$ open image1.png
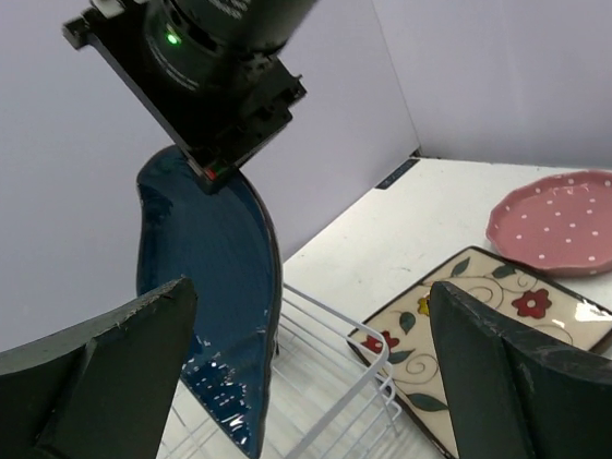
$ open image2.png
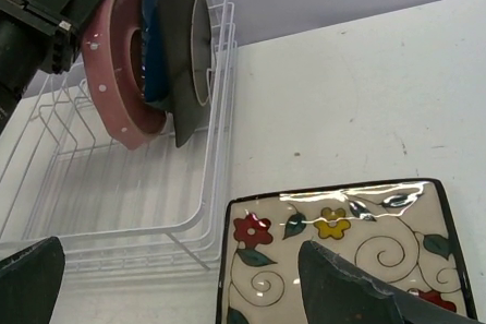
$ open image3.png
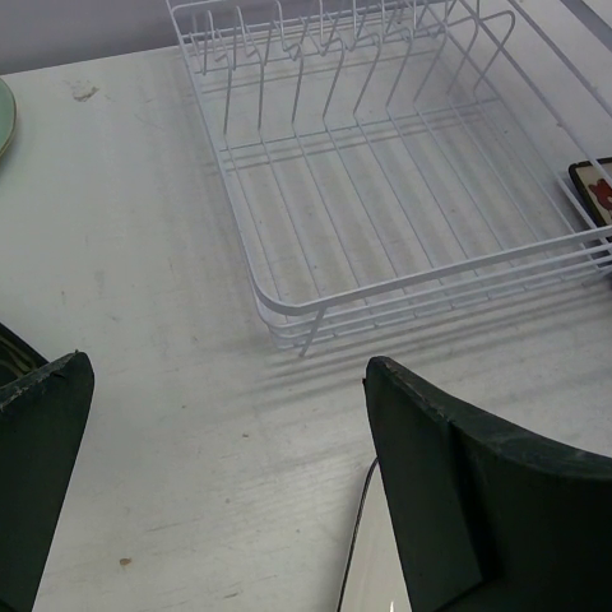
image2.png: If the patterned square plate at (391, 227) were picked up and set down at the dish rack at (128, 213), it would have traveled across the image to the left.
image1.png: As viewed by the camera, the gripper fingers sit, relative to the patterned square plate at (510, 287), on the left.
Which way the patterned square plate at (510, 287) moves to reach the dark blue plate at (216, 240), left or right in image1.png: left.
